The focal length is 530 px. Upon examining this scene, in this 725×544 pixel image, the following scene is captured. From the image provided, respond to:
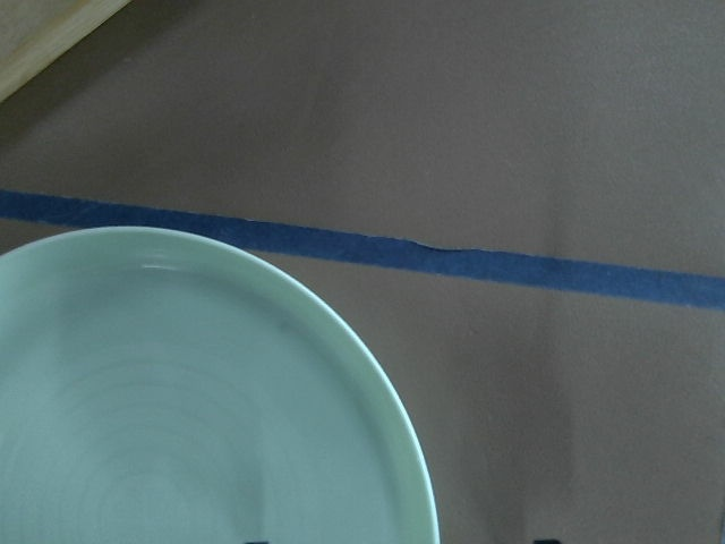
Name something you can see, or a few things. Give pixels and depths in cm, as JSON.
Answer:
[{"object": "plate", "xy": [171, 397], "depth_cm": 17.1}]

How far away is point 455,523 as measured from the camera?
163 millimetres

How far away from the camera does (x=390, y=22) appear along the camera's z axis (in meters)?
0.18

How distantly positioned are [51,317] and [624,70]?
0.20 meters

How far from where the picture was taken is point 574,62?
0.553 feet

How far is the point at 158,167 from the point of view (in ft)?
0.59

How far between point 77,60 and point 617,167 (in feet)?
0.61

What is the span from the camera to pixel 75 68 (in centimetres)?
18.7

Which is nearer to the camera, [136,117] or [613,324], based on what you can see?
[613,324]

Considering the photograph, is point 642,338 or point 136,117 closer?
point 642,338

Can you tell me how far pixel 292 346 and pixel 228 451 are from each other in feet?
0.13

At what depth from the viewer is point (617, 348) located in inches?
6.34

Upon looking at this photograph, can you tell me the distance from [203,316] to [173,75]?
0.279 ft

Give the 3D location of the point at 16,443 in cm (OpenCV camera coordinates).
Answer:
(-11.5, 5.6, 17.3)

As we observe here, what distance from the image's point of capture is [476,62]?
172 millimetres

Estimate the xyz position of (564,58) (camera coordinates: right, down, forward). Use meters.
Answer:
(0.065, -0.070, 0.169)

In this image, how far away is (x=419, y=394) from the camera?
166 millimetres
